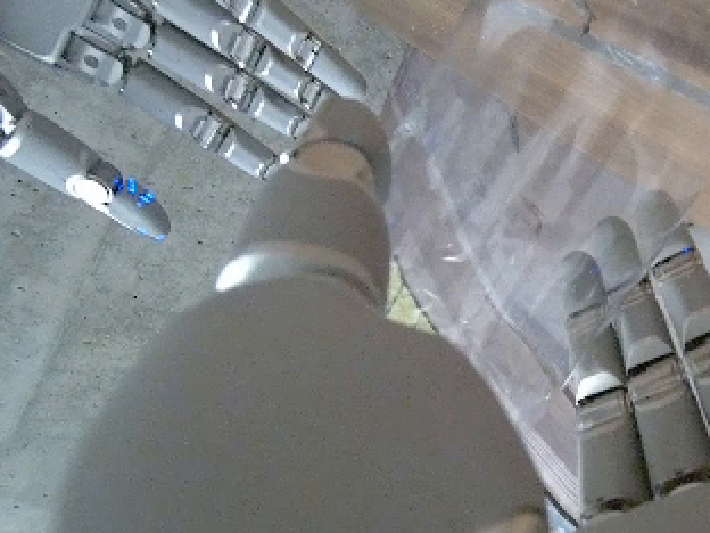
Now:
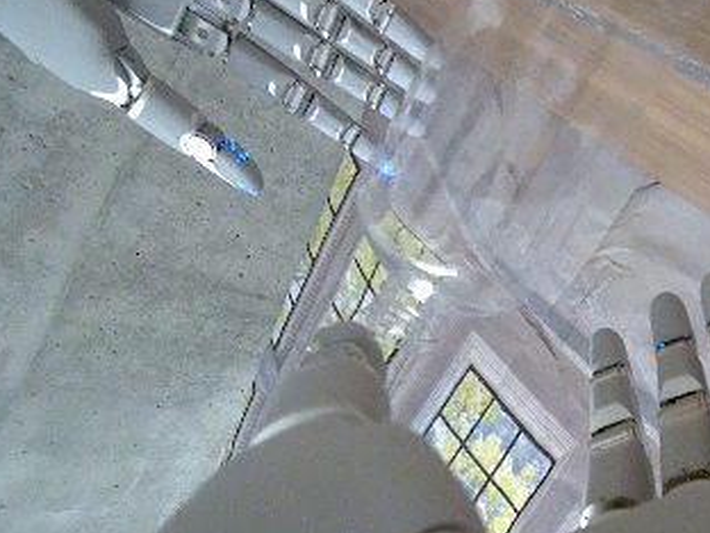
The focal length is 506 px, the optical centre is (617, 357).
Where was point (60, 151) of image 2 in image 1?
[50, 195]
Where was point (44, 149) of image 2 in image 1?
[33, 193]
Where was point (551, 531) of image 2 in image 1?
out of view
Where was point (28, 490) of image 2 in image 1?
out of view
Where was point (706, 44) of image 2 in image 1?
out of view
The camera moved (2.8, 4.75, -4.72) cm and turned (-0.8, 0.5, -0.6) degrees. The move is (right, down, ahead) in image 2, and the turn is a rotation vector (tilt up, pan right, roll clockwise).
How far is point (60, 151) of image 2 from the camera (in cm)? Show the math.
Match in image 1: (50, 195)
Lens distortion: small, but non-square pixels can throw off triangulation
Depth by eye: about 65.2 cm
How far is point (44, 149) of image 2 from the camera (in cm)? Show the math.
Match in image 1: (33, 193)
Lens distortion: small, but non-square pixels can throw off triangulation
Depth by eye: about 64.1 cm
